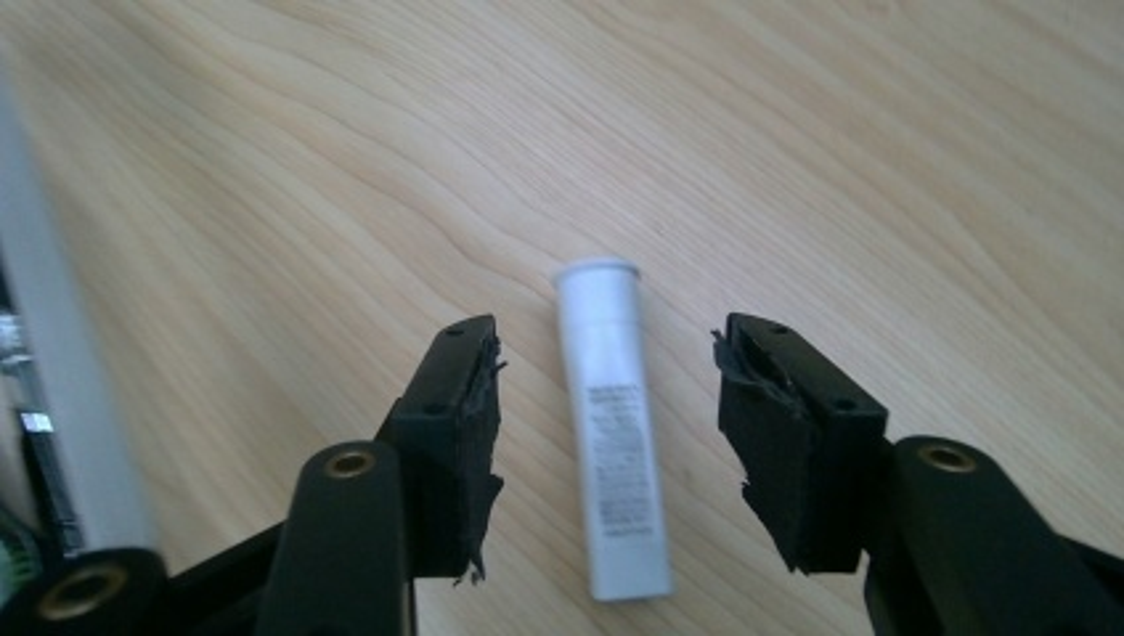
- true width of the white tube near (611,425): 2 centimetres
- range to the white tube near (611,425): 15 centimetres
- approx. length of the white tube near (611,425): 9 centimetres
